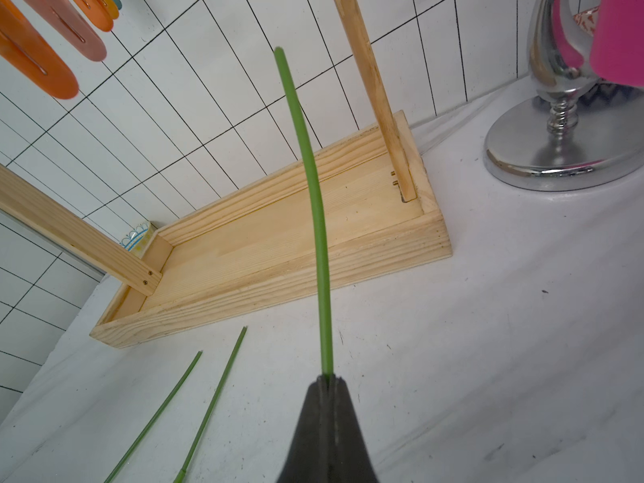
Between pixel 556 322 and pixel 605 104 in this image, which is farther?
pixel 605 104

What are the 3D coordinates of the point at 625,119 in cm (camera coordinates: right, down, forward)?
(29.7, -11.1, 25.8)

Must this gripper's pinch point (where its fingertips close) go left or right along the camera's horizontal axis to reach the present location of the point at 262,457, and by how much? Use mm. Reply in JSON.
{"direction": "left", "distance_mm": 57}

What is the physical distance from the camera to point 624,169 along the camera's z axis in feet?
0.791

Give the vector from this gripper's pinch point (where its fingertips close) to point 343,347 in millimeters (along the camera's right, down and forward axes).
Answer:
(20, 52, 182)

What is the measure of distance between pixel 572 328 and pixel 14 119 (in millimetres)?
901

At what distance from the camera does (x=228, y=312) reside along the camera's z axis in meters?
0.382

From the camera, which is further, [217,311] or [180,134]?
[180,134]

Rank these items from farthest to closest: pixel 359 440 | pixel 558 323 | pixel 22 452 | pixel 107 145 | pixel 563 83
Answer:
pixel 107 145 > pixel 22 452 > pixel 563 83 > pixel 558 323 > pixel 359 440

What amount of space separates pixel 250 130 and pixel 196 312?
327 millimetres

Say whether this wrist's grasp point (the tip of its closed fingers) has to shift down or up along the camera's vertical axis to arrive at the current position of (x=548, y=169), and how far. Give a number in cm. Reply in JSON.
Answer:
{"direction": "up", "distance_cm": 11.8}

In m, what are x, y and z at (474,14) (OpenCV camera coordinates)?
(0.216, -0.298, 0.377)

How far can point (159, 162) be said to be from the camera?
0.585m

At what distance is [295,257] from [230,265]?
141 mm

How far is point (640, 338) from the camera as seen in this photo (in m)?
0.176

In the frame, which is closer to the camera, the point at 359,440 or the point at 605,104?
the point at 359,440

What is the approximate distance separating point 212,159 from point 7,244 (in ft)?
1.827

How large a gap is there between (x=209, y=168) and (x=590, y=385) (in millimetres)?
636

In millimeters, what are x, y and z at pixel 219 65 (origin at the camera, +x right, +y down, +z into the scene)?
(-170, -274, 454)

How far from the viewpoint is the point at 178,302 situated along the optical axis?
38.6cm

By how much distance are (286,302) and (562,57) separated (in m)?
0.367

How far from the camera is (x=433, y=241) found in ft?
0.880

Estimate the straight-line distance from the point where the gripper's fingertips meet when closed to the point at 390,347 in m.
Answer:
0.177

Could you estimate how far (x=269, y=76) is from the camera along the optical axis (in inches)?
18.12

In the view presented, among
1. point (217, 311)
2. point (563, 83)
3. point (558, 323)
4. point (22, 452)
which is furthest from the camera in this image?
point (22, 452)

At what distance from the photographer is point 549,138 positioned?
0.941 ft

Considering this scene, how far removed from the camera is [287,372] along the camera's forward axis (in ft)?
0.960
